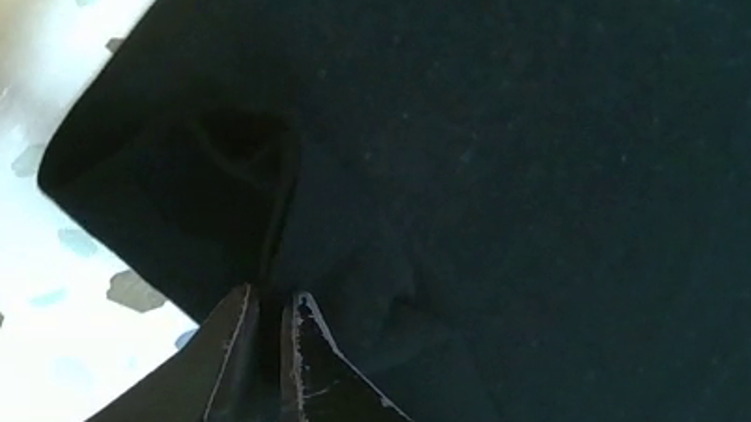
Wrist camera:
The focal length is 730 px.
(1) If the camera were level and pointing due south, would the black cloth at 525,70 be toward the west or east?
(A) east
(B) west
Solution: (B)
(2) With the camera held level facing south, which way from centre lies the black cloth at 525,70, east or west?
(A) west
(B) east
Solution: (A)
